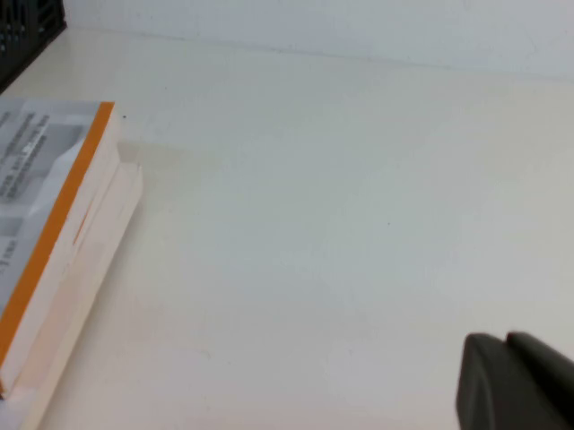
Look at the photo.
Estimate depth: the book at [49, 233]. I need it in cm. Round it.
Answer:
26 cm
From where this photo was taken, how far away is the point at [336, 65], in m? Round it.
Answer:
0.55 m
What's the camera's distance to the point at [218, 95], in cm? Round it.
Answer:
49 cm
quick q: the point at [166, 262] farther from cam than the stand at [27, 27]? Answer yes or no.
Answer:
no
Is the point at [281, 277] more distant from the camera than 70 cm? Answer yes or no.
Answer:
no
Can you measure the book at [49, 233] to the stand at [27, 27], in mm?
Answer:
325 mm
